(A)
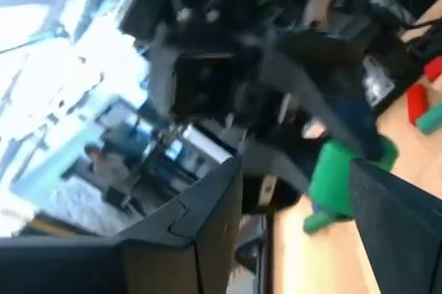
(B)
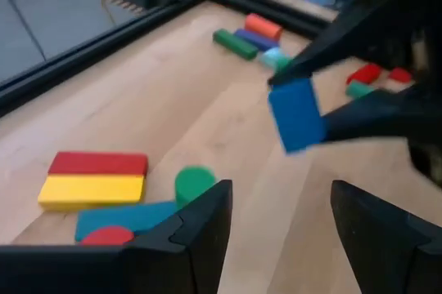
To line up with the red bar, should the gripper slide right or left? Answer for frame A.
right
